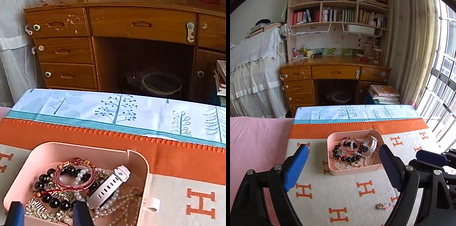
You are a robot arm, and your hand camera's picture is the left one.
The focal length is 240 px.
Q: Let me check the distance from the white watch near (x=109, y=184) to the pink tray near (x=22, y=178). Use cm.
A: About 13.1 centimeters apart.
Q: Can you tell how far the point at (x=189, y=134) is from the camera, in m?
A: Its depth is about 0.417 meters.
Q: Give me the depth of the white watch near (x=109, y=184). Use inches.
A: I'd say 10.5 inches.
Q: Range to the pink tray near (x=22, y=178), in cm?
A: Around 30.6 centimeters.
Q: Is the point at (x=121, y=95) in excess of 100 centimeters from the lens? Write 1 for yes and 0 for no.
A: 0
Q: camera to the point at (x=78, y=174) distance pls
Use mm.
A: About 330 millimeters from the camera.
